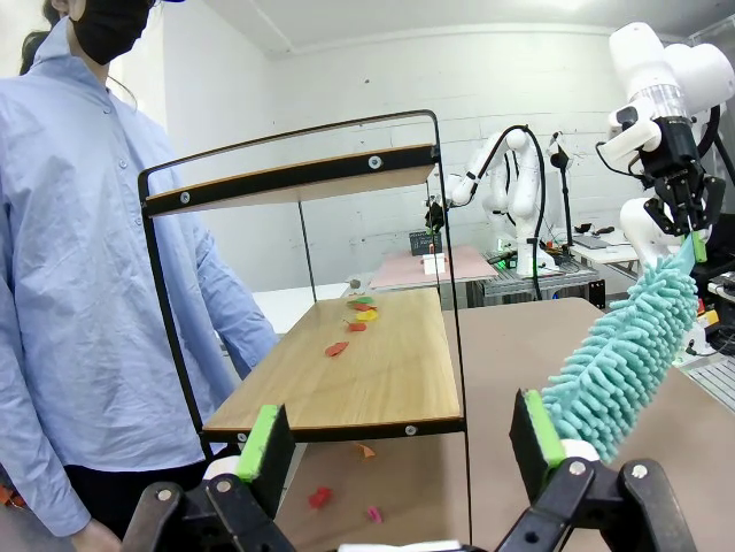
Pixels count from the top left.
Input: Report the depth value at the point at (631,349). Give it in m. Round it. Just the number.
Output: 0.31
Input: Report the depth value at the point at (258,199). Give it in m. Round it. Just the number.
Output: 0.29
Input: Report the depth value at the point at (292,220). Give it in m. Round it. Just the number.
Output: 3.44
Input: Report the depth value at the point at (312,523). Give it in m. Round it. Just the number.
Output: 0.39
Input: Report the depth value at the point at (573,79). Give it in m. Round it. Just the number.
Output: 3.17
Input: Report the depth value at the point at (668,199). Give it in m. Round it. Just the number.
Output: 0.43
